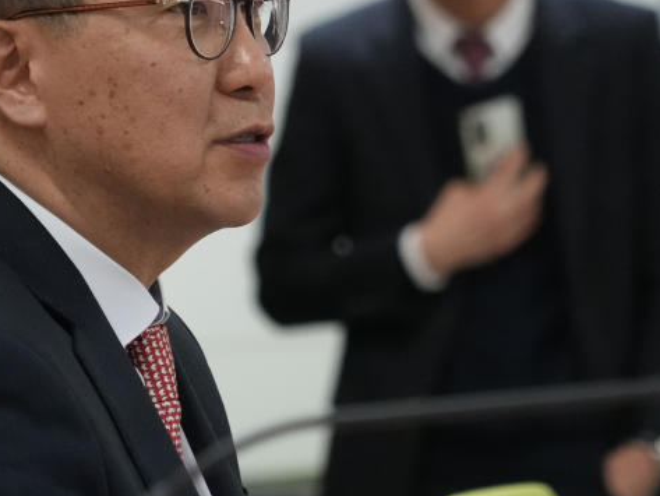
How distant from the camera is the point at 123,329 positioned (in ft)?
10.8

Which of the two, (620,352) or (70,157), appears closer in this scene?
(70,157)

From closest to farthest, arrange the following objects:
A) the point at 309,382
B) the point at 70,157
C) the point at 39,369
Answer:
the point at 39,369
the point at 70,157
the point at 309,382

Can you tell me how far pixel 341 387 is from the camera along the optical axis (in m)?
6.11

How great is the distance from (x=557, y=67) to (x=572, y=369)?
19.2 inches

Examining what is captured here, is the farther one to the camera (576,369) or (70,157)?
(576,369)

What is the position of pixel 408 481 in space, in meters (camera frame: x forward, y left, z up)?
(5.90, -0.12, -0.35)

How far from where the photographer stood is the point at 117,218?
3338 mm

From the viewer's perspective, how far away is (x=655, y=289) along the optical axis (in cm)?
623

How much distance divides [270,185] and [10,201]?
3127 mm

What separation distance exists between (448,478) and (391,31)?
0.77 meters

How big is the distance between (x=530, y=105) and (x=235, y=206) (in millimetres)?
2859

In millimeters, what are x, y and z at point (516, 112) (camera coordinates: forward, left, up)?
(6168, -293, 212)

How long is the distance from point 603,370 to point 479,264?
0.25 metres

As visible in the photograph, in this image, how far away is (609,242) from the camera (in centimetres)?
613

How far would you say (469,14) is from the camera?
244 inches

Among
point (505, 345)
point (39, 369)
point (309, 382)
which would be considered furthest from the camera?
point (309, 382)

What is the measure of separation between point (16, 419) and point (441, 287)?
3282mm

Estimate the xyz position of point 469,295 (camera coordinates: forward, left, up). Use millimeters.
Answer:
(6055, -214, -73)

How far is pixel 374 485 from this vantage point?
5947mm

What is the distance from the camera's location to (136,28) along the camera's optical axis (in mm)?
3310

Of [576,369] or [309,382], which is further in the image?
[309,382]

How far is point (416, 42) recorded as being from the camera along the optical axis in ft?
20.4
